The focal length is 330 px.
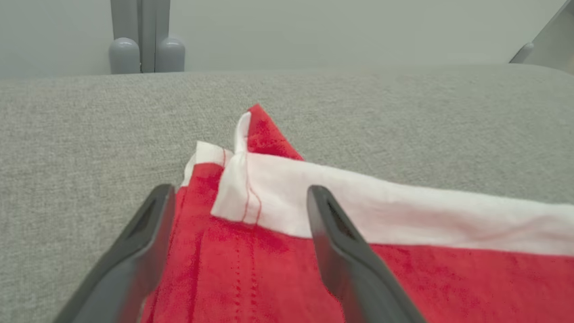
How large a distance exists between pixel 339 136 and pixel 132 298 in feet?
0.484

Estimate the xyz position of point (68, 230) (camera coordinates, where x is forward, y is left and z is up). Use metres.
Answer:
(0.104, 0.076, -0.024)

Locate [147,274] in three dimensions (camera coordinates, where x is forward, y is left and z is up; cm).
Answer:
(7.5, 3.4, -2.8)

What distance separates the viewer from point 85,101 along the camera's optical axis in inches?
6.15

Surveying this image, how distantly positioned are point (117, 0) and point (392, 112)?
360 millimetres

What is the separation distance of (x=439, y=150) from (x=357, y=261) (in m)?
0.152

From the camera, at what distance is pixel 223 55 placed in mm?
524

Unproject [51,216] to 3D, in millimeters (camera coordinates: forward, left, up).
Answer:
(106, 84, -20)

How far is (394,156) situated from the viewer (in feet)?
0.634

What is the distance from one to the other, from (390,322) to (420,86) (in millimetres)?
244

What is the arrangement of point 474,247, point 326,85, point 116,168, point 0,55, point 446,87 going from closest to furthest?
point 116,168, point 474,247, point 326,85, point 446,87, point 0,55

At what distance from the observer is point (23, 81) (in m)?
0.156

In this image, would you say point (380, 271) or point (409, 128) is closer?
point (380, 271)

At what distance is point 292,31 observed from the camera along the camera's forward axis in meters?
0.558

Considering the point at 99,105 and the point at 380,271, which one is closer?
the point at 380,271

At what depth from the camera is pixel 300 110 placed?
20.4 cm

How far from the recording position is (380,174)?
0.176 meters

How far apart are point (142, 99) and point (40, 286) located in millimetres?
108

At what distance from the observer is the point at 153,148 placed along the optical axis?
0.145 m

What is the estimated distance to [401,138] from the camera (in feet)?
0.691

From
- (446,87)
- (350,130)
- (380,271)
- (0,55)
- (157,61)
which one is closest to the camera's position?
(380,271)

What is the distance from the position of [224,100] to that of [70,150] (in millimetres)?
88

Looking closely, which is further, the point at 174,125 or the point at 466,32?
the point at 466,32
